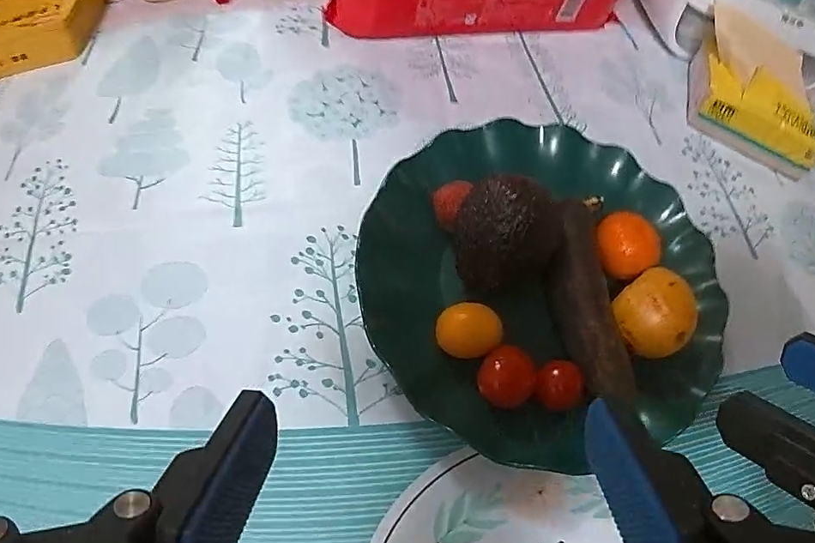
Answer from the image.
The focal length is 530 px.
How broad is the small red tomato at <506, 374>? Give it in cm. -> 3.0
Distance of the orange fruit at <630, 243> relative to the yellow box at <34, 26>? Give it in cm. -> 52.4
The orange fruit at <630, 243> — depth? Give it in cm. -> 30.6
